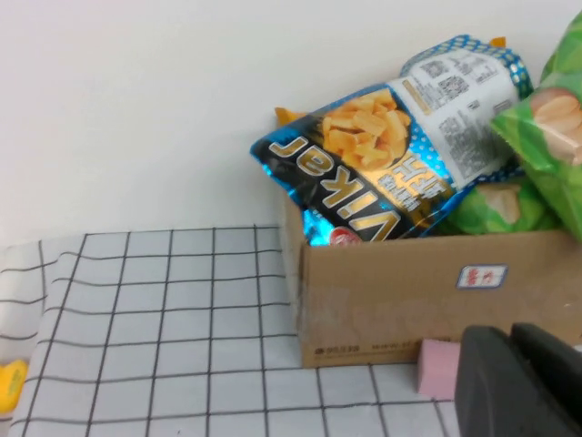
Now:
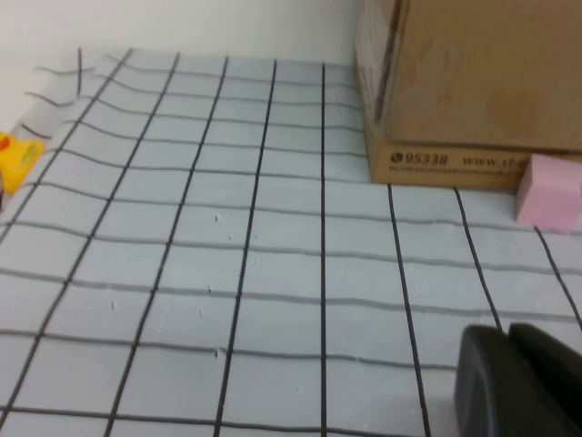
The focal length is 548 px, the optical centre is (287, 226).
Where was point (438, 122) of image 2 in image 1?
[347, 330]
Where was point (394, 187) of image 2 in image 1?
[321, 369]
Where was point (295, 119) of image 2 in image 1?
[235, 299]
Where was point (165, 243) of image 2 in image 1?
out of view
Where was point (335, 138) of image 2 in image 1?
[270, 319]
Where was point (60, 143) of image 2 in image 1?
[40, 370]
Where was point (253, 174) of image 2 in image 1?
[205, 374]
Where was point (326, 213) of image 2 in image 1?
[268, 409]
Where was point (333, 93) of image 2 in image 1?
[265, 262]
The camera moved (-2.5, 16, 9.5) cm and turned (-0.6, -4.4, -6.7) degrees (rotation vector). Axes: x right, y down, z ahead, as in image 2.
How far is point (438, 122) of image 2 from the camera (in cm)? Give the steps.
In image 1: (347, 330)
Lens distortion: small
Corrected for the turn = (347, 330) rotated by (0.6, 4.4, 6.7) degrees = (377, 334)
Shift in y = 334 - 122 = 212 px
Pixels from centre = 334 - 226 = 108 px
Depth = (focal length * move down - pixels from centre * move ahead) / shift = (548 * 16 - 108 * 9.5) / 212 = (8768 - 1026) / 212 = 7742 / 212 = 36.5 cm
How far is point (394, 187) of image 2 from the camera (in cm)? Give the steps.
In image 1: (321, 369)
Lens distortion: small
Corrected for the turn = (321, 369) rotated by (0.6, 4.4, 6.7) degrees = (347, 369)
Shift in y = 369 - 187 = 182 px
Pixels from centre = 369 - 226 = 143 px
Depth = (focal length * move down - pixels from centre * move ahead) / shift = (548 * 16 - 143 * 9.5) / 182 = (8768 - 1358.5) / 182 = 7409.5 / 182 = 40.7 cm
